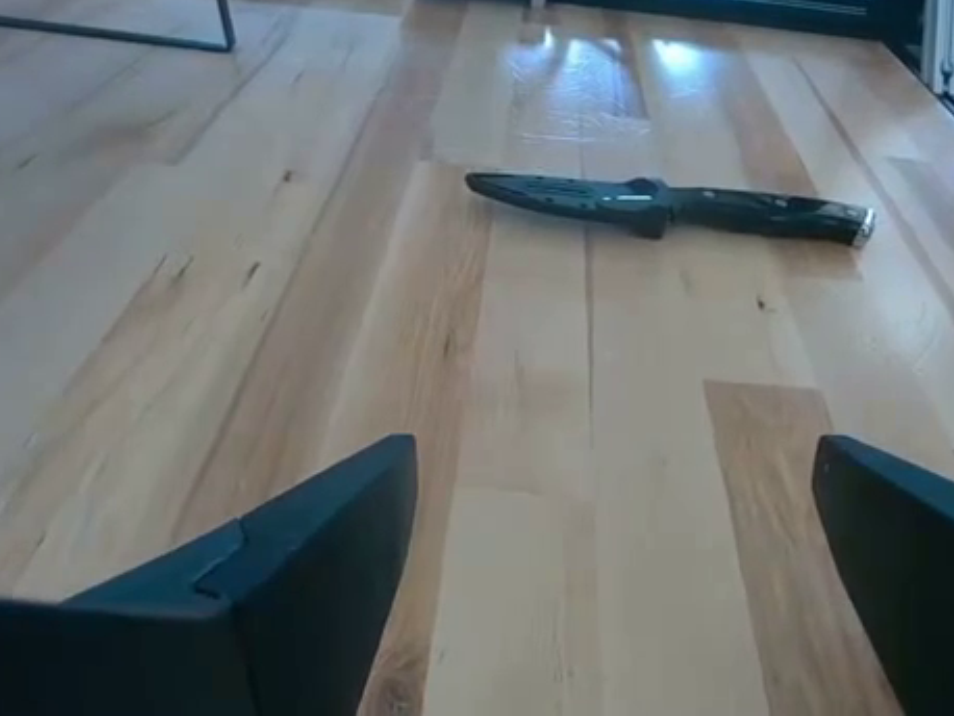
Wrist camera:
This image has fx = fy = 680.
In the end effector frame, the vertical misalignment between the approach axis and the black-handled knife is 0.011 meters up.
To line the gripper up with the black-handled knife, it needs to move 0.022 meters right.
